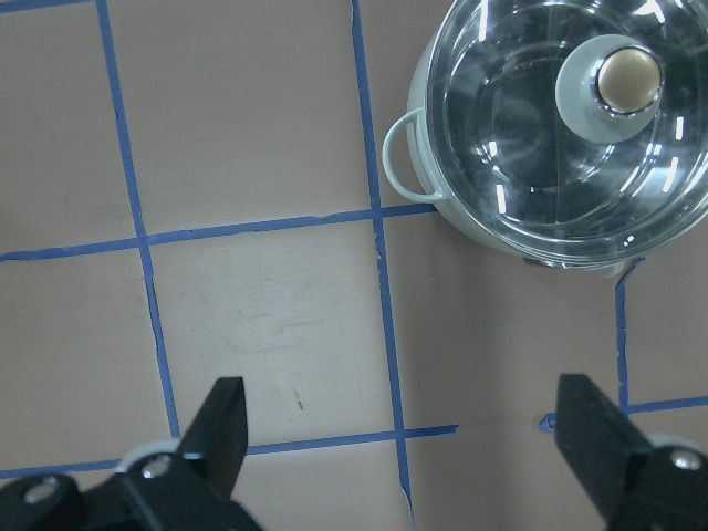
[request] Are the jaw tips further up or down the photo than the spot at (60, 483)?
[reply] In the photo, the jaw tips appear further up.
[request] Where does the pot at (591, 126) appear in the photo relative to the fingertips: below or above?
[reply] In the photo, the pot at (591, 126) is above the fingertips.
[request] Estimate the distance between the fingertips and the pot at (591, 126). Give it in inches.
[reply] The pot at (591, 126) is 10.2 in away.
